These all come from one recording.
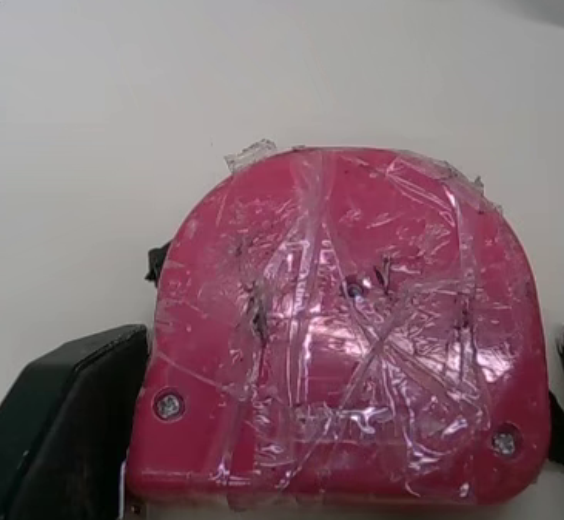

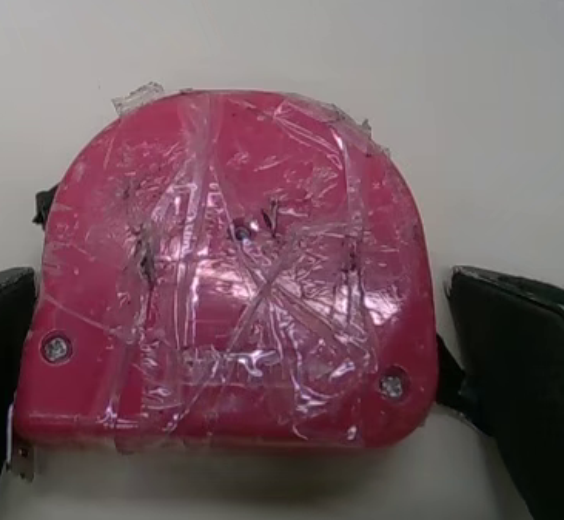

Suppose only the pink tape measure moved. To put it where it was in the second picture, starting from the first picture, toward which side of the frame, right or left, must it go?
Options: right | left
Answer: left
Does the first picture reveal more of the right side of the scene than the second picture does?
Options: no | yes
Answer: no
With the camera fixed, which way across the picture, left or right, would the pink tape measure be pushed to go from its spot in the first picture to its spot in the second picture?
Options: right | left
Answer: left
